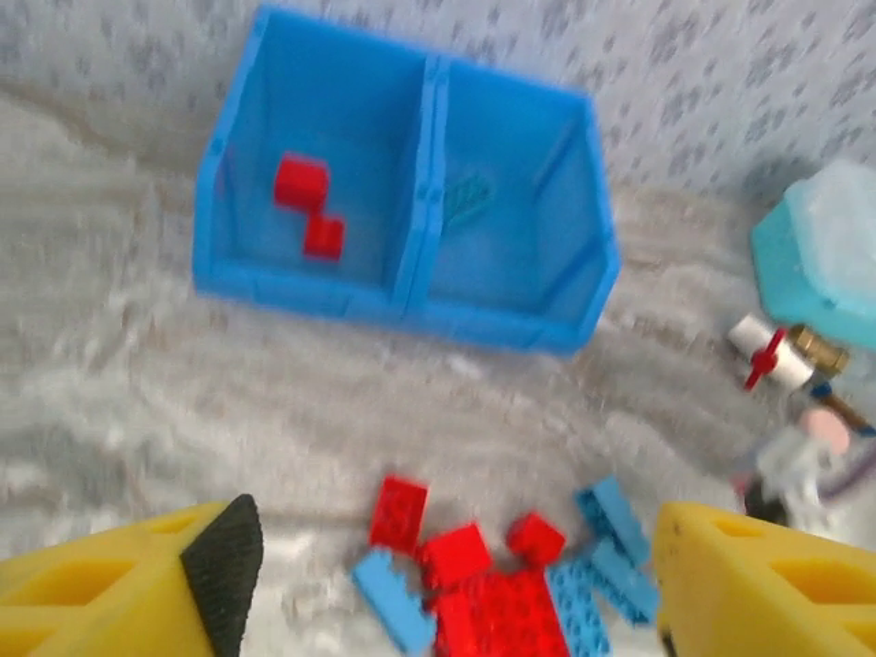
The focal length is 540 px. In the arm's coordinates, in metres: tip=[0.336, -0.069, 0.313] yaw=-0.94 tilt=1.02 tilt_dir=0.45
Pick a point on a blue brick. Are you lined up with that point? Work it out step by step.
Blue brick: at (408, 626)
Where the gripper would land if lowered straight down: (323, 621)
Gap right in the picture: about 0.049 m
Gap up in the picture: about -0.004 m
Picture right, in the arm's axes = (cos(yaw), sin(yaw)) = (cos(-0.94), sin(-0.94)) = (0.590, -0.808)
Picture up, in the arm's axes = (-sin(yaw), cos(yaw)) = (0.808, 0.590)
Move = gap right * picture right + gap up * picture up = 0.049 * (0.590, -0.808) + (-0.004) * (0.808, 0.590) = (0.026, -0.042) m
Goal = tip + move = (0.336, -0.069) + (0.026, -0.042) = (0.362, -0.111) m
Length of the move = sqrt(0.026^2 + (-0.042)^2) = 0.049 m
Lined up (within 0.02 m)? 0.049 >= 0.02, so no
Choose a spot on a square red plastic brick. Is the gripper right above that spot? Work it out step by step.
Square red plastic brick: at (303, 178)
Where the gripper would land if lowered straight down: (323, 621)
Gap right in the picture: about -0.060 m
Gap up in the picture: about 0.332 m
Picture right, in the arm's axes = (cos(yaw), sin(yaw)) = (cos(-0.94), sin(-0.94)) = (0.590, -0.808)
Picture up, in the arm's axes = (-sin(yaw), cos(yaw)) = (0.808, 0.590)
Move = gap right * picture right + gap up * picture up = -0.060 * (0.590, -0.808) + 0.332 * (0.808, 0.590) = (0.233, 0.244) m
Goal = tip + move = (0.336, -0.069) + (0.233, 0.244) = (0.569, 0.175) m
Length of the move = sqrt(0.233^2 + 0.244^2) = 0.337 m
Lined up (within 0.02 m)? 0.337 >= 0.02, so no
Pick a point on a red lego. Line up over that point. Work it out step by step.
Red lego: at (400, 509)
Where the gripper would land if lowered straight down: (323, 621)
Gap right in the picture: about 0.043 m
Gap up in the picture: about 0.068 m
Picture right, in the arm's axes = (cos(yaw), sin(yaw)) = (cos(-0.94), sin(-0.94)) = (0.590, -0.808)
Picture up, in the arm's axes = (-sin(yaw), cos(yaw)) = (0.808, 0.590)
Move = gap right * picture right + gap up * picture up = 0.043 * (0.590, -0.808) + 0.068 * (0.808, 0.590) = (0.080, 0.005) m
Goal = tip + move = (0.336, -0.069) + (0.080, 0.005) = (0.416, -0.064) m
Length of the move = sqrt(0.080^2 + 0.005^2) = 0.080 m
Lined up before the move (within 0.02 m)? 0.080 >= 0.02, so no
